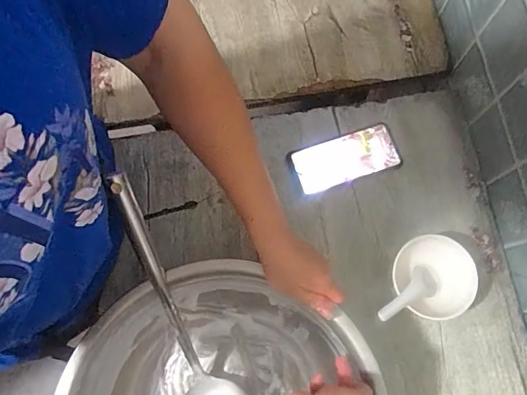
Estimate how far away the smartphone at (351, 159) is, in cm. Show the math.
Edges: (295, 176), (395, 143)
True span across the line of sight ≈ 16.1 cm
Apparent span = √((395 − 295)² + (176 − 143)²) = 105 px
Focal length ≈ 390 px
Depth = focal length × true span / apparent span = 390 × 16.1 / 105 = 59.8 cm
